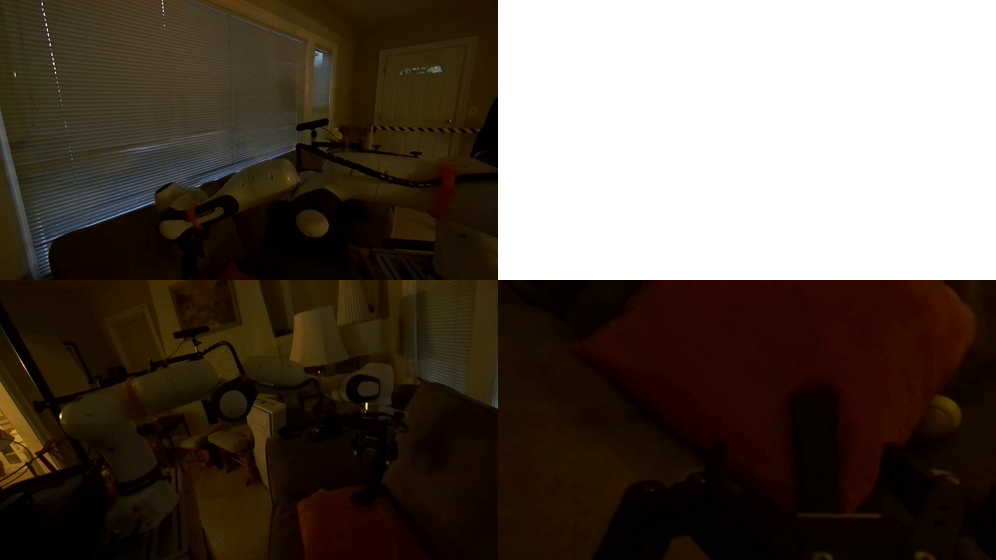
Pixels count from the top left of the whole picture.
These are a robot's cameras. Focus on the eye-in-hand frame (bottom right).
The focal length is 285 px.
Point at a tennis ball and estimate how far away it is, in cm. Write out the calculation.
Pixel: (941, 416)
Endpoints: (933, 437), (951, 399)
Size in the image = sqrt((951 - 933)**2 + (437 - 399)**2) = 42 px
Physical size ~ 6.1 cm
Depth = focal length * physical size / size in the image = 285 * 6.1 / 42 = 41.4 cm
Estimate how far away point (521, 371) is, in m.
0.28
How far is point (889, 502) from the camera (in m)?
0.39
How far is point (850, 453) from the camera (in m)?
0.34
